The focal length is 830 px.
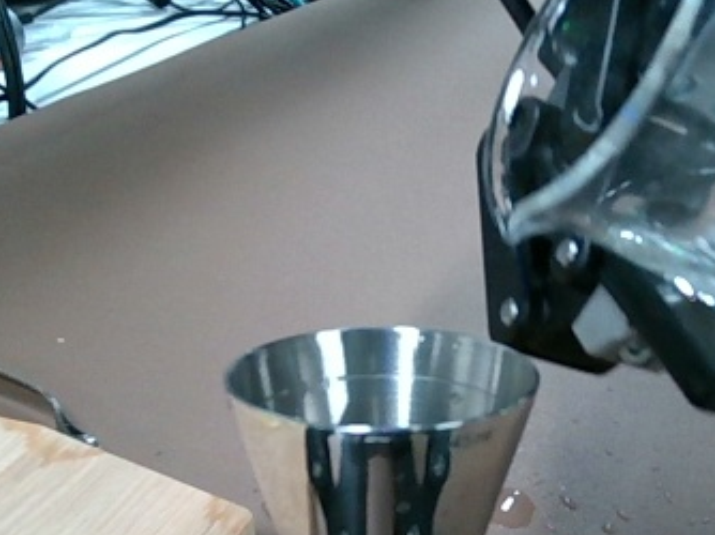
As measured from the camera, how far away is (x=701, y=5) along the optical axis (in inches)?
5.82

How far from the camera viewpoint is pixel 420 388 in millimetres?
142

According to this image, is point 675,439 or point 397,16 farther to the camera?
point 397,16

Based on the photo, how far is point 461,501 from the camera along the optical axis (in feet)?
0.36

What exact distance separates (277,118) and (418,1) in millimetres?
323

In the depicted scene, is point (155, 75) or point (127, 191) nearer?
point (127, 191)

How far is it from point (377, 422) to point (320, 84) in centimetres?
47.6

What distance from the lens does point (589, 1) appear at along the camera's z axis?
176 mm

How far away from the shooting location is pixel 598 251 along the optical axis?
0.18 meters

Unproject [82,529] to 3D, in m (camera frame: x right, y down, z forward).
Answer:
(-0.076, 0.073, 0.231)

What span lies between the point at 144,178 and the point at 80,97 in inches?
4.91

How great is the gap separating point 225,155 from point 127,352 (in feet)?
0.61

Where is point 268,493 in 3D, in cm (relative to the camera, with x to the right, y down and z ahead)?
(-1.3, 3.2, 11.7)

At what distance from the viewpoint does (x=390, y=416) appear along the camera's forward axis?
14.2 centimetres

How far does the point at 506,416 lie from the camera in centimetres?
11.0

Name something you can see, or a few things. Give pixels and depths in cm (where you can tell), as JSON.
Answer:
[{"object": "clear glass beaker", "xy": [690, 131]}, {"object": "shiny steel jigger", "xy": [379, 465], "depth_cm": 10.4}]

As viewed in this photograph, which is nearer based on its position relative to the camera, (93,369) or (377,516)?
(377,516)

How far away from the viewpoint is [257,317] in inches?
13.88
